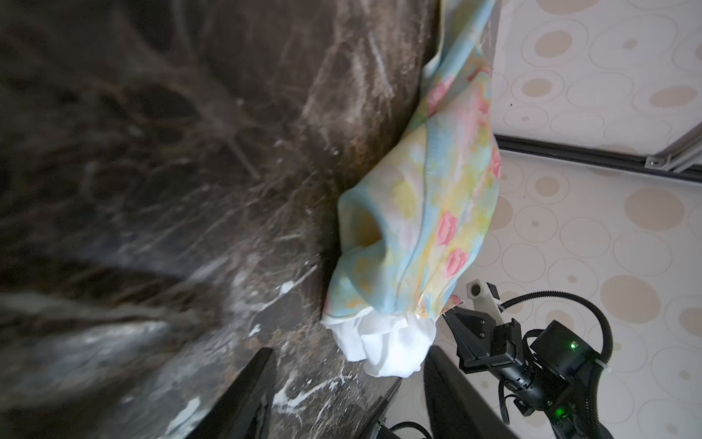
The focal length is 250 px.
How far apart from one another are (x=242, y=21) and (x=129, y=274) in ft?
0.24

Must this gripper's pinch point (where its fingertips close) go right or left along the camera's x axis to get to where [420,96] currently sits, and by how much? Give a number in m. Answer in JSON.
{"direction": "right", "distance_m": 0.061}

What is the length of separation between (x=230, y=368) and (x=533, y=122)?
2.810 ft

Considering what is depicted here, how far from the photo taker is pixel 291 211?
0.11 metres

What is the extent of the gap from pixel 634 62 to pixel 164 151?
739 mm

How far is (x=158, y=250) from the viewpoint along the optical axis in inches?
2.77

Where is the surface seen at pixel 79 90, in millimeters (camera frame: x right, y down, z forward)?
(-54, -24, 49)

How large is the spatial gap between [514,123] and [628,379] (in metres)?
0.64

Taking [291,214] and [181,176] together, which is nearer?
[181,176]

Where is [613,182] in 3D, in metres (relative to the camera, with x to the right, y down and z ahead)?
(0.714, -0.094, 0.661)

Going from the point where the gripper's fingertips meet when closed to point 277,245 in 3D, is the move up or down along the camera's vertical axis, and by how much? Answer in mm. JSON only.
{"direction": "up", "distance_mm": 40}

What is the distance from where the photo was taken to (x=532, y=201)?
727 mm

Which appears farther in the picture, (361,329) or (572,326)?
(572,326)

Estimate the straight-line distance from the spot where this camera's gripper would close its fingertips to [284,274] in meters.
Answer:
0.05

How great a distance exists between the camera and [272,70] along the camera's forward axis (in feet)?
0.28

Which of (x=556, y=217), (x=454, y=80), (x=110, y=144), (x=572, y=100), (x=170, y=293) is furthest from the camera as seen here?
(x=556, y=217)

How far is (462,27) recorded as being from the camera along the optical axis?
0.627 feet

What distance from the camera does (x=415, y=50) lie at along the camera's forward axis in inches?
6.95

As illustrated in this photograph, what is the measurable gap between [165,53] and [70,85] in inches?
0.77

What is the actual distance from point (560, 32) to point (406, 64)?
1.674ft

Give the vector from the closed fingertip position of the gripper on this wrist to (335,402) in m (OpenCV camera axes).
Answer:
(-0.013, 0.130, 0.166)

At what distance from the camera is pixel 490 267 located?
2.396 ft

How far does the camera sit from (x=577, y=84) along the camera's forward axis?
0.53 meters

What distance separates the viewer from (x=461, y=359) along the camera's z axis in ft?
1.30

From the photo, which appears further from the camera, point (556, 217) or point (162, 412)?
point (556, 217)

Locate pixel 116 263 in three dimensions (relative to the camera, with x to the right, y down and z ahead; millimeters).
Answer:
(-59, 10, 63)

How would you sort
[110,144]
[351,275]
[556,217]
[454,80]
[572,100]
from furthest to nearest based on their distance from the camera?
[556,217] → [572,100] → [454,80] → [351,275] → [110,144]
